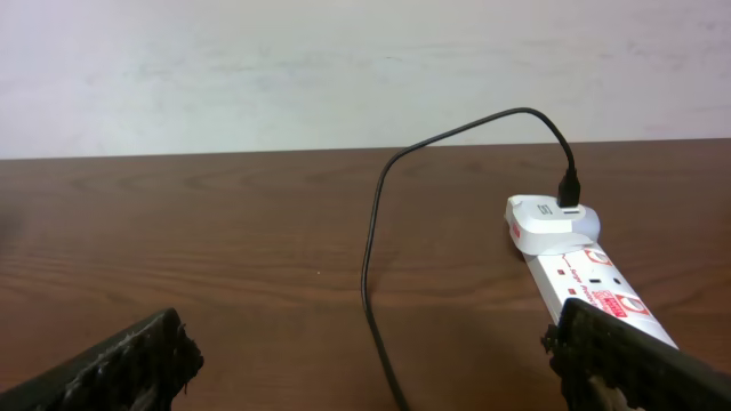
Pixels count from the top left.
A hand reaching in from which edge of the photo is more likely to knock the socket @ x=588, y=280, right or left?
right

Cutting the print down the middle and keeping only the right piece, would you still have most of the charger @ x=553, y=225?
yes

